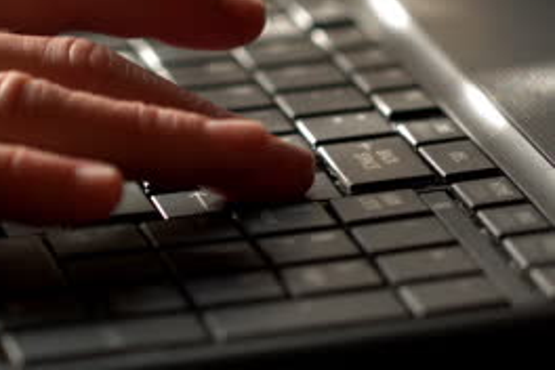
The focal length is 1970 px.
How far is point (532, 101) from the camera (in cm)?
41.6
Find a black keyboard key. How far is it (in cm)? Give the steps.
Location: (101, 339)
Endpoints: (5, 347), (202, 329)
Apparent size = sqrt((202 - 5)^2 + (347 - 329)^2) = 198 px
True size: about 3.5 cm
Distance = focal length * true size / apparent size = 1970 * 3.5 / 198 = 34.8 cm
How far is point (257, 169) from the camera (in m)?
0.380
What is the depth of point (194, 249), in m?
0.372
